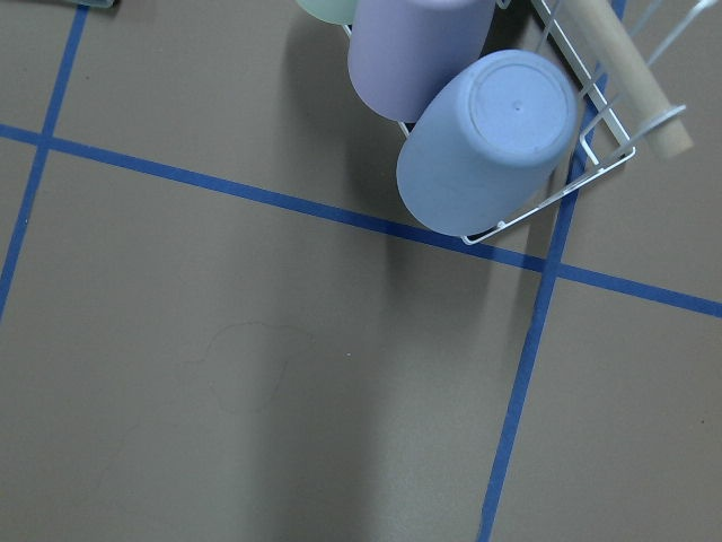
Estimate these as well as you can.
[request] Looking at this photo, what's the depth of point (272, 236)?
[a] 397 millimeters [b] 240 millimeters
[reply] a
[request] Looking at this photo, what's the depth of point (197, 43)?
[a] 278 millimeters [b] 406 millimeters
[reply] b
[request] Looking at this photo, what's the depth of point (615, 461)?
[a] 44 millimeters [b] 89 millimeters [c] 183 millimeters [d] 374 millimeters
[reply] d
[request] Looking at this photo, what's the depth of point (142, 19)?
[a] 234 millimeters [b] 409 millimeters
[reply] b
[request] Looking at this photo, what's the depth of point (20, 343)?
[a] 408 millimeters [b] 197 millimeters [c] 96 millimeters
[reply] a
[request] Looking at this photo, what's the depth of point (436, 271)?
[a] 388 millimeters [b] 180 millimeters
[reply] a
